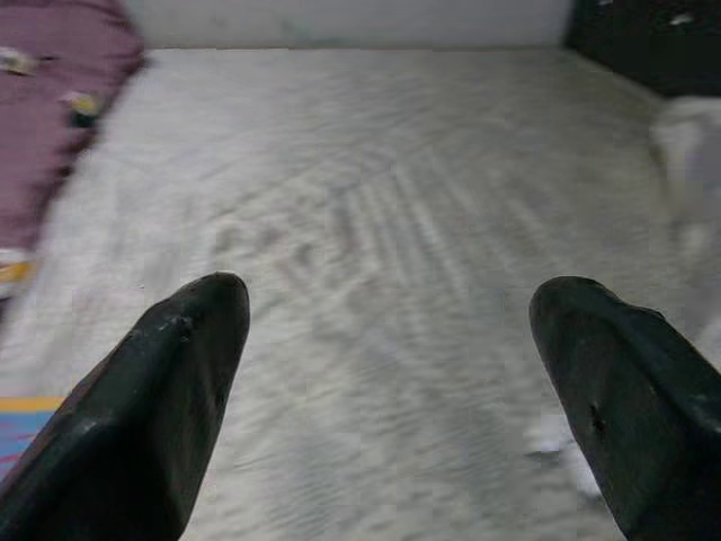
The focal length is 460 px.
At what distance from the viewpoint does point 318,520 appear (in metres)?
0.315

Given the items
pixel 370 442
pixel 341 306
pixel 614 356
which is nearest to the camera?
pixel 614 356

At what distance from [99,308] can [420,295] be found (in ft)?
1.091

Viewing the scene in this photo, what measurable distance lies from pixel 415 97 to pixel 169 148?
0.522m

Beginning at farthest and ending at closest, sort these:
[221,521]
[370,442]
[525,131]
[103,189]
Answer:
1. [525,131]
2. [103,189]
3. [370,442]
4. [221,521]

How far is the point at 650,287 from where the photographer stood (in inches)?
20.80

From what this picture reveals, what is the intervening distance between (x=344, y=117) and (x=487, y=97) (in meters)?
0.353

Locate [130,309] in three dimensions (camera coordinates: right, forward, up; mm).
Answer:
(-236, 465, -40)

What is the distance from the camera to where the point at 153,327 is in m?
0.070

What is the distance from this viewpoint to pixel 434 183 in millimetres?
696

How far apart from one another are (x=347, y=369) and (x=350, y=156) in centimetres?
43.9

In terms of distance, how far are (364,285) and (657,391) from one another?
44.7 cm

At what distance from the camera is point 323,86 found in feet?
3.329

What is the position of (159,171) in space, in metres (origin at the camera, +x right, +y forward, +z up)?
(-0.307, 0.689, 0.149)

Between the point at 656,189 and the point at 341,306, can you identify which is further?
the point at 656,189

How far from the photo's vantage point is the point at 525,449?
1.187 ft

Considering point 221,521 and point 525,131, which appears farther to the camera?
point 525,131

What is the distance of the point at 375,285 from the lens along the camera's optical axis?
1.663ft

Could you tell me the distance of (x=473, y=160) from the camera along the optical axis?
2.520ft

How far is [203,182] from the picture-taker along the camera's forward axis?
0.669 metres

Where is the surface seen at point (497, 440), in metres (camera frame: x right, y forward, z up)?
(0.109, 0.368, -0.137)

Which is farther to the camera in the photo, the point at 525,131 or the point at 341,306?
the point at 525,131

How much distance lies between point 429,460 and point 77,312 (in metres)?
0.371
